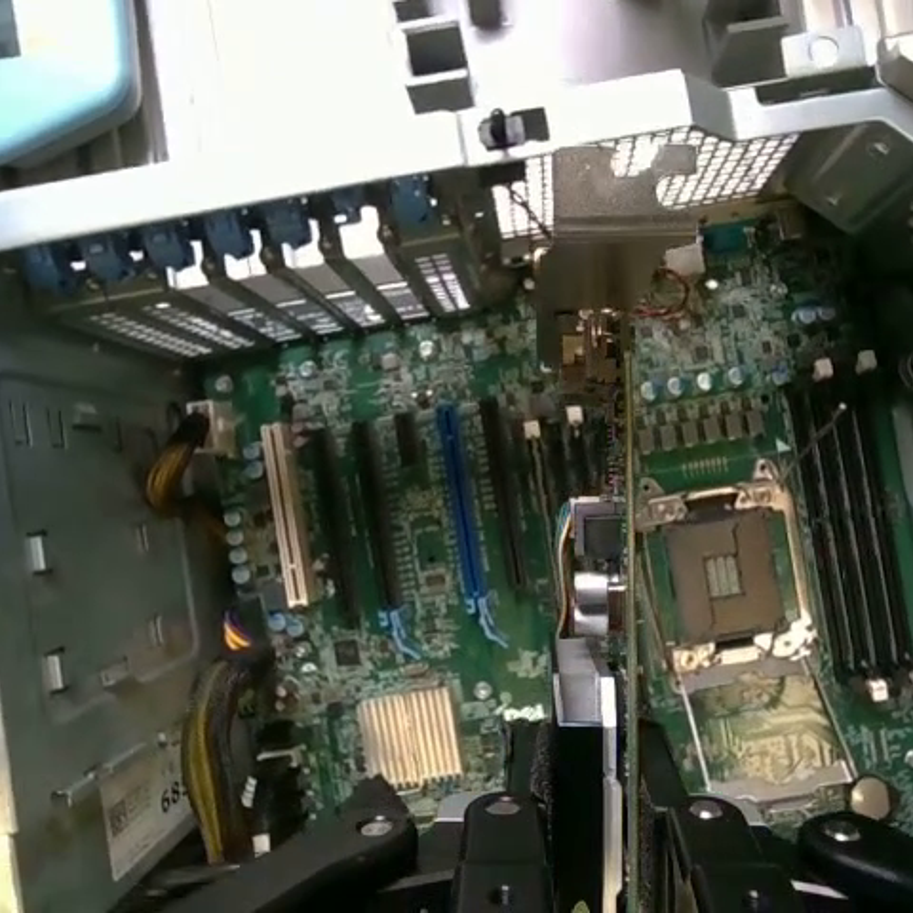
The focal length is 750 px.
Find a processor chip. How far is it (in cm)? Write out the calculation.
Pixel: (721, 560)
Opposite edges: (717, 520), (734, 641)
Size in the image = sqrt((734 - 717)^2 + (641 - 520)^2) = 122 px
Real size: about 5.7 cm
Distance = focal length * real size / size in the image = 750 * 5.7 / 122 = 35.0 cm
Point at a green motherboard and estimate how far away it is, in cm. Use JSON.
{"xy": [438, 451], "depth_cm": 35.9}
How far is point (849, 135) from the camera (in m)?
0.248
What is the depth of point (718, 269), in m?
0.357
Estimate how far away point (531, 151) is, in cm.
21.0
